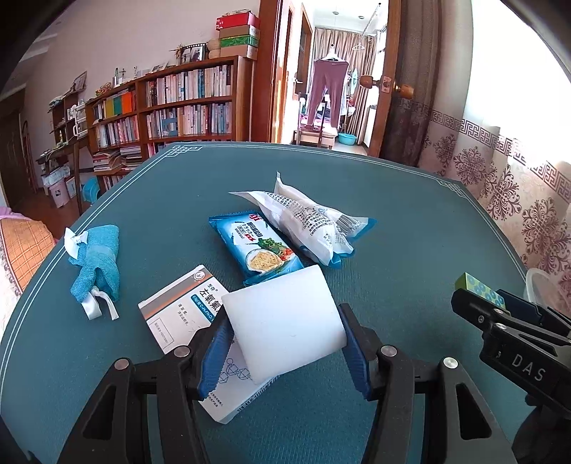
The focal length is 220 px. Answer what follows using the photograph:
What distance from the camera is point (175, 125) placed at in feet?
3.880

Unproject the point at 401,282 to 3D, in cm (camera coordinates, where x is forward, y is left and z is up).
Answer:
(19.1, -11.0, -3.1)

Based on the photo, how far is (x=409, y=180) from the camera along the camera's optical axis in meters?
0.383

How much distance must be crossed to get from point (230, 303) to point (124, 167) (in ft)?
6.751

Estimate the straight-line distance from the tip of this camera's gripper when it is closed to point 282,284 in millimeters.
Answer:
35

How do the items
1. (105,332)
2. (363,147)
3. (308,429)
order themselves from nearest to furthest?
(308,429) → (105,332) → (363,147)

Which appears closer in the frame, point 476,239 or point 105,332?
point 105,332

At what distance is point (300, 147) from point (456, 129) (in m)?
0.648

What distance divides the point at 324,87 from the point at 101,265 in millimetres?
2747

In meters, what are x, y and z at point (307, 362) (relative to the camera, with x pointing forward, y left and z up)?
(0.091, -0.009, -0.050)

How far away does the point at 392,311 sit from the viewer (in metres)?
0.168

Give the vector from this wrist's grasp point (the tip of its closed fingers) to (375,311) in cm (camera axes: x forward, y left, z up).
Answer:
(3.7, -7.3, -1.5)

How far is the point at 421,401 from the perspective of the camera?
10.7 cm

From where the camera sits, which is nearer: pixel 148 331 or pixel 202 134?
pixel 148 331

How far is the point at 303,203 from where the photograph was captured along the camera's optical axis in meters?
0.200

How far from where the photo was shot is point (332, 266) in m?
0.166

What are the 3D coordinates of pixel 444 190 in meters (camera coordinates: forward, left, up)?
(0.378, -0.342, 0.132)

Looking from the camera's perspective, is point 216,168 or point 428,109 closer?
point 216,168

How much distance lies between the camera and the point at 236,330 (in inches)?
3.69

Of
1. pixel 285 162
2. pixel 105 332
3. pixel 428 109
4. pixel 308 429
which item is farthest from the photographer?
pixel 428 109

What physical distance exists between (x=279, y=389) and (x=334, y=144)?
386.1cm

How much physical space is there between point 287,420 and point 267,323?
0.072 m

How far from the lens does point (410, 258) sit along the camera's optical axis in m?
0.216

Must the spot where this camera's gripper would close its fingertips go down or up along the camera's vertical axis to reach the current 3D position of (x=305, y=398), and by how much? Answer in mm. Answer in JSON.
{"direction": "down", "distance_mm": 58}

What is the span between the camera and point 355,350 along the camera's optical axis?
8.1 cm

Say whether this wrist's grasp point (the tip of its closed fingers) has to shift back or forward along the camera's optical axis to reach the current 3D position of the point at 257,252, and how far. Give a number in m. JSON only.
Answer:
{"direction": "forward", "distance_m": 0.048}

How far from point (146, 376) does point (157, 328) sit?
6.8 centimetres
